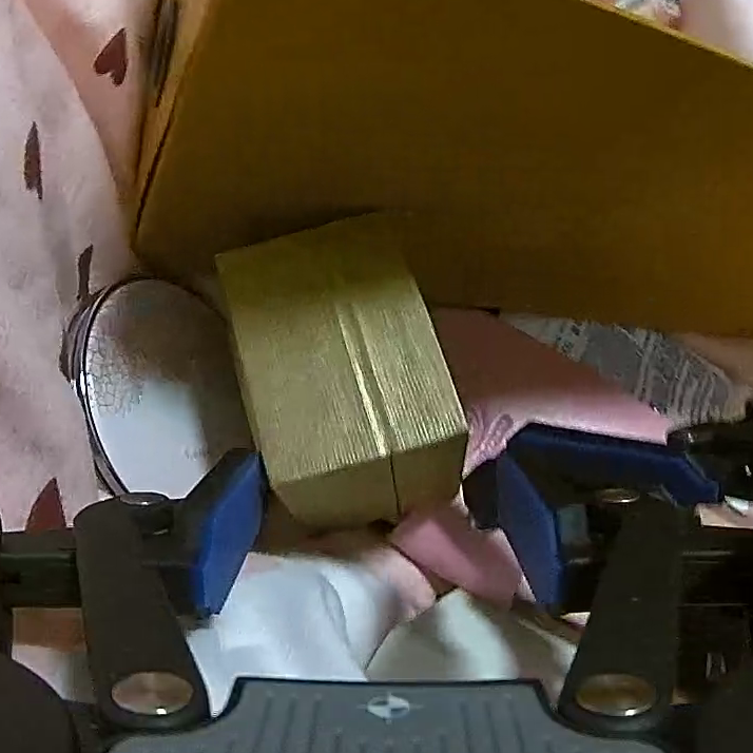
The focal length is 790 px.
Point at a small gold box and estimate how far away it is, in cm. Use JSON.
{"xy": [347, 370], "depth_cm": 15.9}
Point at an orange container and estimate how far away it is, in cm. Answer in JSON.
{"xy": [542, 143], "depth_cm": 17.0}
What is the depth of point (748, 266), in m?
0.232
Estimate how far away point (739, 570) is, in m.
0.089
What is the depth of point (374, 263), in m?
0.175
